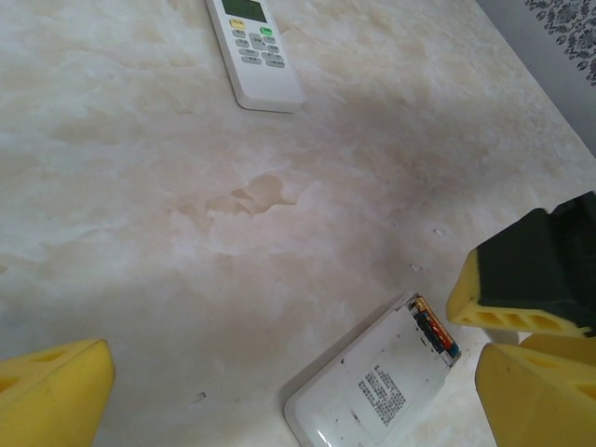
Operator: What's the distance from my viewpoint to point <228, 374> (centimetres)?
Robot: Its depth is about 18.4 centimetres.
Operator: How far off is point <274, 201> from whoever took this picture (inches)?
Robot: Maybe 9.7 inches.
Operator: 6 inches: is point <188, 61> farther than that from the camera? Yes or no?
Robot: Yes.
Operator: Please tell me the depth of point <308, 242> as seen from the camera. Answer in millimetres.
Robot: 244 millimetres or so.
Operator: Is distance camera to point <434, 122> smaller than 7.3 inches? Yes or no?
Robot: No.
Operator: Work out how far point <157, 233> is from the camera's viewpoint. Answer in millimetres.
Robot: About 201 millimetres.
